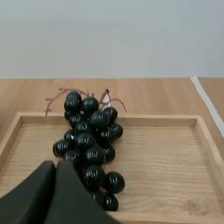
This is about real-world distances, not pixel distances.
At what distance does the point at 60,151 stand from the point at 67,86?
0.710ft

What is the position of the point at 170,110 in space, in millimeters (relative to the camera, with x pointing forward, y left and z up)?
(409, -91, 3)

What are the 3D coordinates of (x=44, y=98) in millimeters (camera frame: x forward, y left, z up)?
(435, 119, 24)

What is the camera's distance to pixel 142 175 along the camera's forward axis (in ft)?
0.96

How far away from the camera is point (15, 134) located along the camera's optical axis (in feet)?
1.10

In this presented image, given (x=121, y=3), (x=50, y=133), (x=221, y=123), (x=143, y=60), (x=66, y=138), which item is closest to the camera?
(x=66, y=138)

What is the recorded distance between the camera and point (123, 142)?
335 millimetres

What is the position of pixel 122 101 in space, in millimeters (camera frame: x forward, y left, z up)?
(427, -17, 17)

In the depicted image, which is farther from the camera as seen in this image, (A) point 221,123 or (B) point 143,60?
(B) point 143,60

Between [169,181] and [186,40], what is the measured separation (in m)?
0.27

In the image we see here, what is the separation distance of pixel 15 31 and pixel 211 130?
36.0 cm

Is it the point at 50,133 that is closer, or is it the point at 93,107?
the point at 93,107

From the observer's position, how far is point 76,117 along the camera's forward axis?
30.4 centimetres

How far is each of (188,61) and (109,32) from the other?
15.4cm

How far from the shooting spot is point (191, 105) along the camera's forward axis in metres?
0.42

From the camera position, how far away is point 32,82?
1.574 ft

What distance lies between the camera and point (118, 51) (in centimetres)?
46.2

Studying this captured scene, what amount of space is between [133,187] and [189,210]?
5.9 centimetres

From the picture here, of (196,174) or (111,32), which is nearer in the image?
(196,174)

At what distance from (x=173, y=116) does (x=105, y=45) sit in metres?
0.19

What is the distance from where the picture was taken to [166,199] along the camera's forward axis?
26.7 centimetres

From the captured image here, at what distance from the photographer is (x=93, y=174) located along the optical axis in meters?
0.24

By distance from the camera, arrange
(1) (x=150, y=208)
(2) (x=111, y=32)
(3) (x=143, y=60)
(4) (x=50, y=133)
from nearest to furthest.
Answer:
(1) (x=150, y=208), (4) (x=50, y=133), (2) (x=111, y=32), (3) (x=143, y=60)
